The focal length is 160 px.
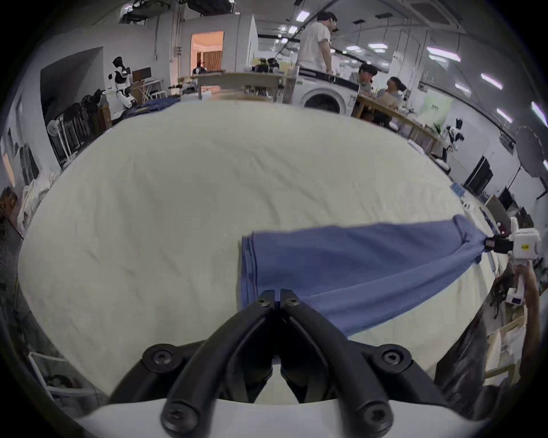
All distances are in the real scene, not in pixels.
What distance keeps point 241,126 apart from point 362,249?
16.75 inches

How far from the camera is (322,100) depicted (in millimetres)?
1135

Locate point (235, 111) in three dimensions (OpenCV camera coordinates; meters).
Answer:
(-0.147, -0.417, 0.526)

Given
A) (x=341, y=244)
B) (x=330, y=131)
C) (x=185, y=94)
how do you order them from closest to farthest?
(x=341, y=244)
(x=330, y=131)
(x=185, y=94)

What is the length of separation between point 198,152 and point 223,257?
23.9 cm

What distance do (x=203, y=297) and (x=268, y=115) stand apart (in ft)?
1.997

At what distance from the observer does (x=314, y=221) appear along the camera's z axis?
213 millimetres

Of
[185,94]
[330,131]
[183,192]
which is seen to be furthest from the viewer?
[185,94]

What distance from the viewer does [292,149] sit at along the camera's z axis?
1.122ft

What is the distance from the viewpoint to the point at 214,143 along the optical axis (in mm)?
318

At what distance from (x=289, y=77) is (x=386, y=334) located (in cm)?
157.4

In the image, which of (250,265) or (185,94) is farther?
(185,94)

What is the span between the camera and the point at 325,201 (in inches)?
9.56

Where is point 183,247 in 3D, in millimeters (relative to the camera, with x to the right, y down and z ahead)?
(-103, 31, 164)

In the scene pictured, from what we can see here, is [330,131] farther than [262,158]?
Yes

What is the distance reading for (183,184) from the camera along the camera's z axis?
0.226 metres

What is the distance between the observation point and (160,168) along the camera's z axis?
24.5 centimetres

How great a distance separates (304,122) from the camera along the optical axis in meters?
0.518

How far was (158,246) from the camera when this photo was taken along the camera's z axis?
0.517ft

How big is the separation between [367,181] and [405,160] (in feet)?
1.358

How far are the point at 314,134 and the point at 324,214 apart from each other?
0.336 m

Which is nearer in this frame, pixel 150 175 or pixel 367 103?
pixel 150 175

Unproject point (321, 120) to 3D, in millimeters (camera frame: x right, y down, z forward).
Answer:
(202, -419, 589)
